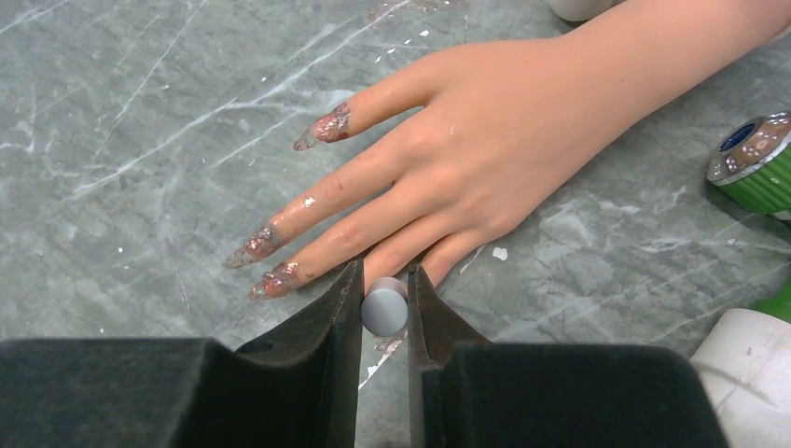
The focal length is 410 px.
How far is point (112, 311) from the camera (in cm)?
22.1
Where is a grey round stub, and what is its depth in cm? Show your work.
Location: (382, 310)
Opposite edges: (361, 307), (407, 307)
Size in pixels = 407 - 361 = 46 px
Actual size: about 1.1 cm
Depth = focal length * actual size / size in pixels = 410 * 1.1 / 46 = 9.8 cm
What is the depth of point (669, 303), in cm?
18.5
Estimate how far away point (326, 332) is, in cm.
8.2
